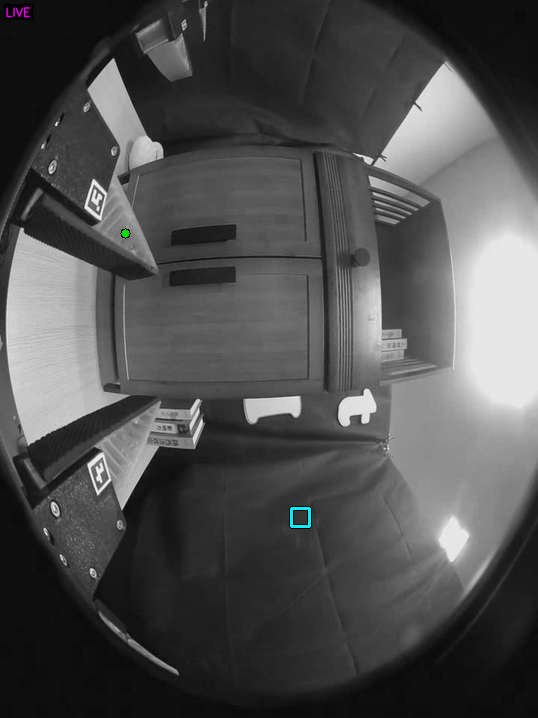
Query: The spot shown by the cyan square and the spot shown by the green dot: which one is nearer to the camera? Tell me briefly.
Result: It's the spot shown by the green dot.
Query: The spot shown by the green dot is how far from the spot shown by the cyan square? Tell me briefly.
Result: It's about 101.4 cm.
